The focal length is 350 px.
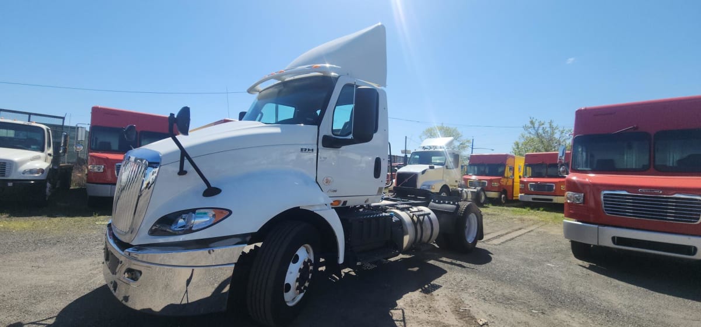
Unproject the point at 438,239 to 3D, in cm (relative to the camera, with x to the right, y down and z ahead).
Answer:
(175, 151, 690)

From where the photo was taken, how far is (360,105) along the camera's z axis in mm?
3859

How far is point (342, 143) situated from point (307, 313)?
1.84 metres

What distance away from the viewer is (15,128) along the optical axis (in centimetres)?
962

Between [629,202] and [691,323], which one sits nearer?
[691,323]

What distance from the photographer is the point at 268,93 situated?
4566 mm

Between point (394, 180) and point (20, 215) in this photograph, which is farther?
point (394, 180)

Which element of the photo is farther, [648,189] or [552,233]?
[552,233]

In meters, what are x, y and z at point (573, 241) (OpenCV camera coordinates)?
(4.03, 1.41, 6.26)

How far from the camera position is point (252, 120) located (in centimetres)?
427

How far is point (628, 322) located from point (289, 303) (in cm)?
363

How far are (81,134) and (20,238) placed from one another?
15.6 feet

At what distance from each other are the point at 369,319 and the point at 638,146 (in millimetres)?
5696

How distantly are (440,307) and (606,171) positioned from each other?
4.49 m

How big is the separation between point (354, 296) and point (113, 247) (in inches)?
101

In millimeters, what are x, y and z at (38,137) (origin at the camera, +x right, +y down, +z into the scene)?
(-8928, -743, 9906)

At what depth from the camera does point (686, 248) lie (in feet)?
16.1

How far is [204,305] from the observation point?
106 inches

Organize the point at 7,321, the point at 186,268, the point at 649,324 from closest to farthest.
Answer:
1. the point at 186,268
2. the point at 7,321
3. the point at 649,324

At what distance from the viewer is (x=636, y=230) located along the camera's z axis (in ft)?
17.3

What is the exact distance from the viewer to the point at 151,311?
2.60 m

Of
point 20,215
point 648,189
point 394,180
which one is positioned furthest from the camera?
point 394,180

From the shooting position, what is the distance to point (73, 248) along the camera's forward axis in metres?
5.64
